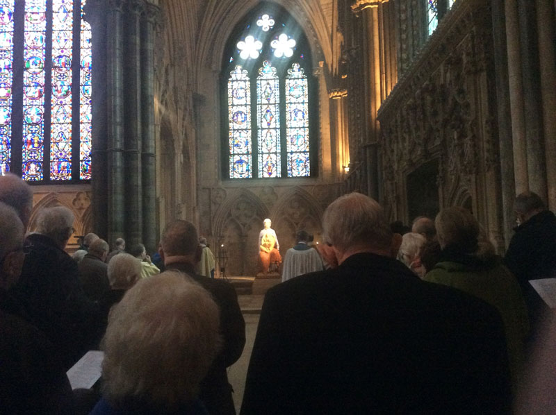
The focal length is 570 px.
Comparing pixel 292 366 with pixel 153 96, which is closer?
pixel 292 366

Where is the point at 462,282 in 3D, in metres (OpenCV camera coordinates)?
(0.81, 0.33, 2.50)

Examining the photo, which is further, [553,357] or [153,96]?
[153,96]

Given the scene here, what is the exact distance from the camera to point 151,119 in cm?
1259

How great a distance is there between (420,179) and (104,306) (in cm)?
810

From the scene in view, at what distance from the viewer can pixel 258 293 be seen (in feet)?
49.9

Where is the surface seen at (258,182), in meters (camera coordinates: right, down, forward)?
(-0.76, -1.01, 22.77)

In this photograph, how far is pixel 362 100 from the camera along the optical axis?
1372 centimetres

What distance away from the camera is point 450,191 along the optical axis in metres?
7.48

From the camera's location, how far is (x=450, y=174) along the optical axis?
764 centimetres

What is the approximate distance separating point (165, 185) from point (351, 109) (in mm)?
6314

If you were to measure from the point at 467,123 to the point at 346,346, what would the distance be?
5.81m

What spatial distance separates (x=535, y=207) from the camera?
3.61 metres

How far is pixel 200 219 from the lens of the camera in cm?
2220

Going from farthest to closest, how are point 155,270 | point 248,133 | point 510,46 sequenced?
point 248,133 > point 155,270 > point 510,46

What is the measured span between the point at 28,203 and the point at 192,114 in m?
19.3

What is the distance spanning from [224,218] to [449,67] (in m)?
15.8

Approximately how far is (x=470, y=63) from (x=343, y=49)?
41.9ft

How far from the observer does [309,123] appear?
2320cm

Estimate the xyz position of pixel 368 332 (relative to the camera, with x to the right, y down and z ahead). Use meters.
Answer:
(0.24, 0.33, 1.49)

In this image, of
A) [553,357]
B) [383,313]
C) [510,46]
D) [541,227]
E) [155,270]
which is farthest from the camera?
[155,270]

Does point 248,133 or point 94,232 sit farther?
point 248,133

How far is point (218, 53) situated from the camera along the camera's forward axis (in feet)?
75.7
